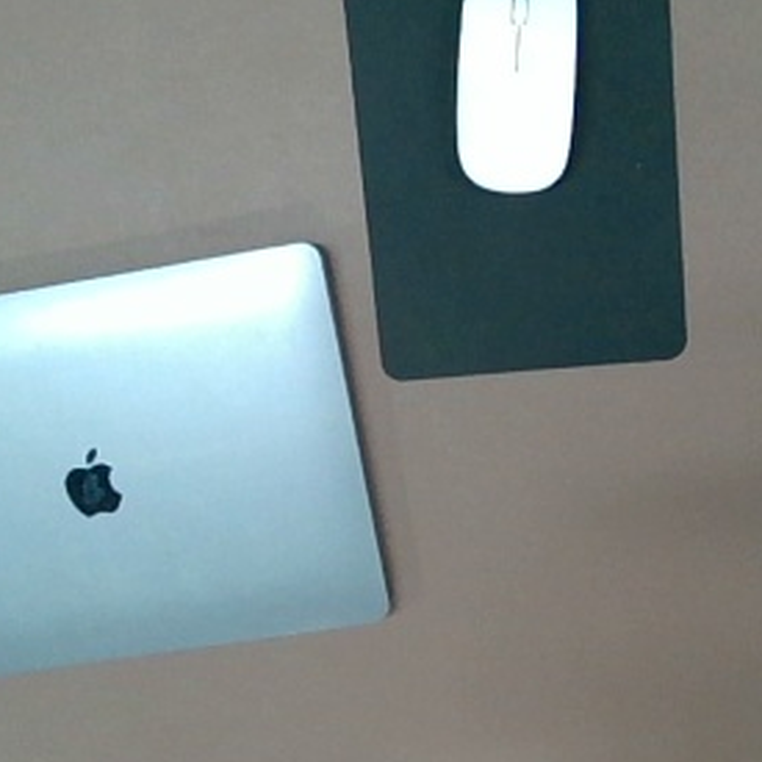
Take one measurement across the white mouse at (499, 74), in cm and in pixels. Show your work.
Physical size ≈ 5.7 cm
Opposite edges: (458, 74), (574, 74)
Size in the image = 574 - 458 = 116 px
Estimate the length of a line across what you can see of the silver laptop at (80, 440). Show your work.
Physical size ≈ 20.9 cm
Opposite edges: (54, 289), (117, 655)
Size in the image = √((117 - 54)² + (655 - 289)²) = 371 px
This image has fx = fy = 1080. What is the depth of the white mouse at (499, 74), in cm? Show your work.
Distance from the camera = focal length × physical size / size in the image = 1080 × 5.7 / 116 = 53.1 cm
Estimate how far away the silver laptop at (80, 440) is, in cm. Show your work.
Distance from the camera = focal length × physical size / size in the image = 1080 × 20.9 / 371 = 60.8 cm
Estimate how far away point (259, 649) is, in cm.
62.2
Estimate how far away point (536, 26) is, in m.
0.520
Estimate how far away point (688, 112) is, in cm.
55.4
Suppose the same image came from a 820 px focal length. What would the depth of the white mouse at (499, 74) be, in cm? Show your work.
Distance from the camera = focal length × physical size / size in the image = 820 × 5.7 / 116 = 40.3 cm
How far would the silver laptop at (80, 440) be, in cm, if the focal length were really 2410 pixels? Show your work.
Distance from the camera = focal length × physical size / size in the image = 2410 × 20.9 / 371 = 135.8 cm
